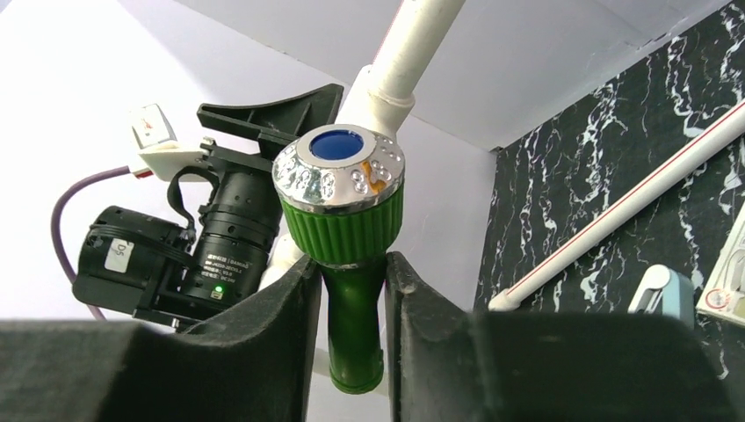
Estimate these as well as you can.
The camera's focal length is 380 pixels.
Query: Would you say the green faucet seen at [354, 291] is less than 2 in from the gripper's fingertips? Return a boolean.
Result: true
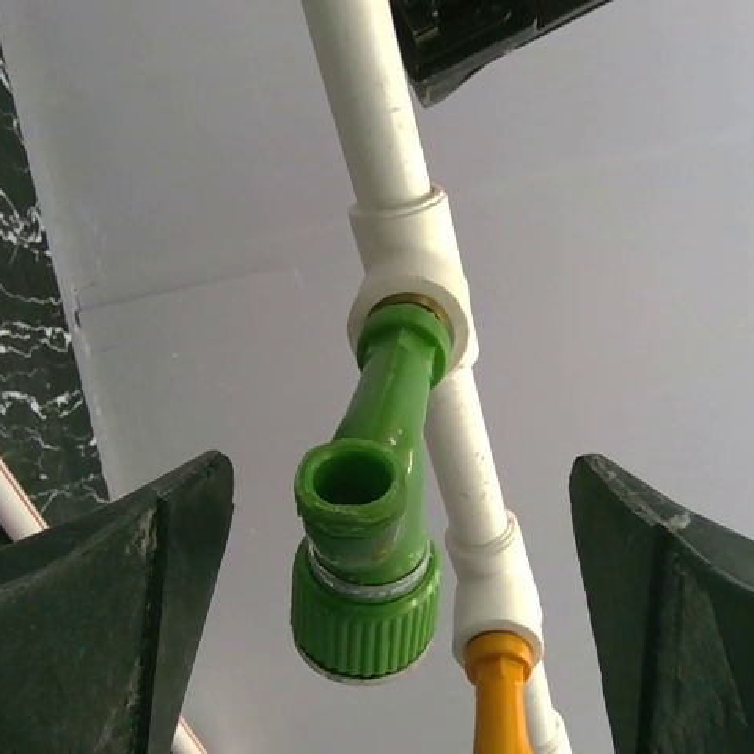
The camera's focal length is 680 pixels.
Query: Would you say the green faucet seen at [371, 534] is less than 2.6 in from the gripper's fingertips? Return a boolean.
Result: true
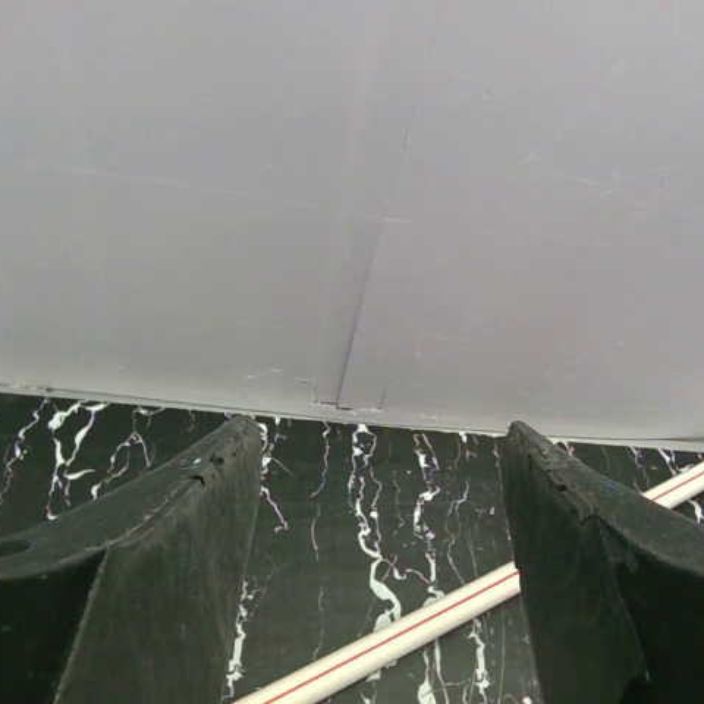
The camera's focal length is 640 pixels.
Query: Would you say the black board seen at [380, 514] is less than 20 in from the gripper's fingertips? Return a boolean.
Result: true
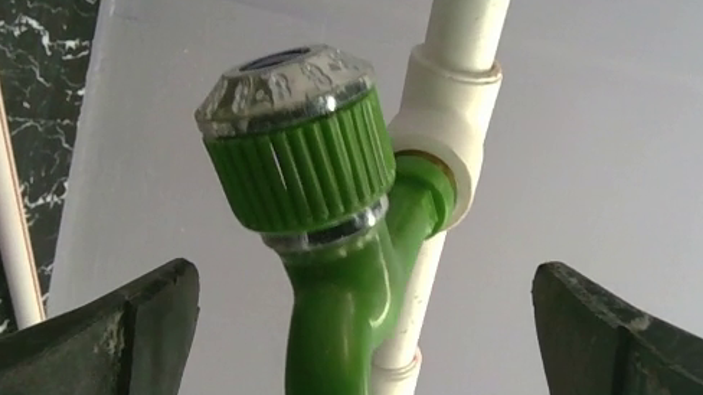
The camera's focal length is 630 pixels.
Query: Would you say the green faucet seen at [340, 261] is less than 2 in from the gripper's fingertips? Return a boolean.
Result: true
